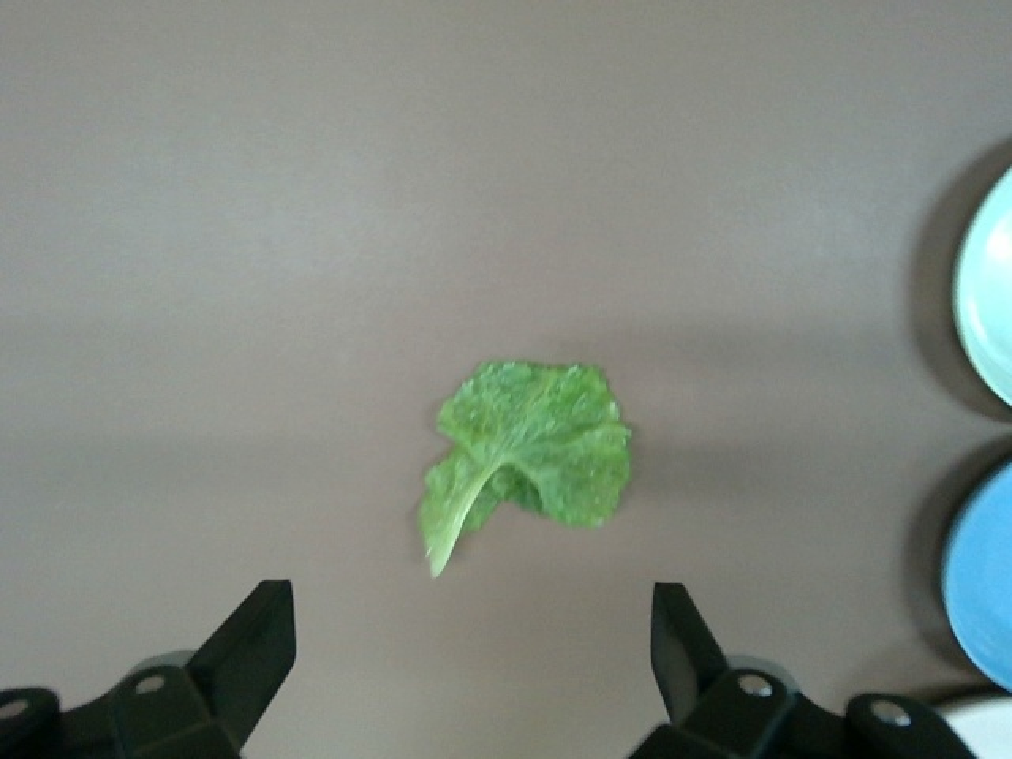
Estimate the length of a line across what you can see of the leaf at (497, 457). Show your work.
Physical size ≈ 14.0 cm
Endpoints: (426, 480), (620, 419)
Apparent size = √((620 − 426)² + (480 − 419)²) = 203 px
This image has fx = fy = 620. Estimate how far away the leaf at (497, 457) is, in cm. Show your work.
Distance from the camera = focal length × physical size / apparent size = 620 × 14.0 / 203 = 42.8 cm
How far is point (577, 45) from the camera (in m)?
0.380
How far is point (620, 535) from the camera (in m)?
0.437
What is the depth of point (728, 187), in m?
0.395
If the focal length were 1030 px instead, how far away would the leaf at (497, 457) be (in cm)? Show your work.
Distance from the camera = focal length × physical size / apparent size = 1030 × 14.0 / 203 = 71.0 cm
